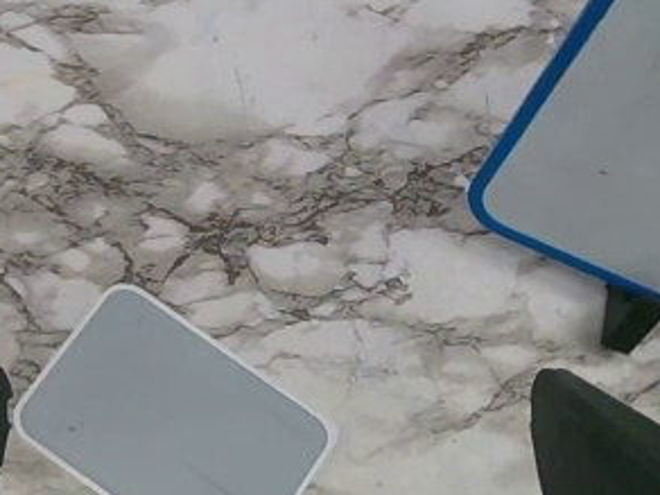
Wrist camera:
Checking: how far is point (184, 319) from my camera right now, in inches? 13.9 inches
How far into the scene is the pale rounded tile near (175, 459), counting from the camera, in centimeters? 31.7 centimeters
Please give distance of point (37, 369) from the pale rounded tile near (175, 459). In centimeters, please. 6.8 centimeters
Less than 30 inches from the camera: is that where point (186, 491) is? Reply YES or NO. YES
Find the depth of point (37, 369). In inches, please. 13.3 inches
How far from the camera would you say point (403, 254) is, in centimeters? 37.6 centimeters
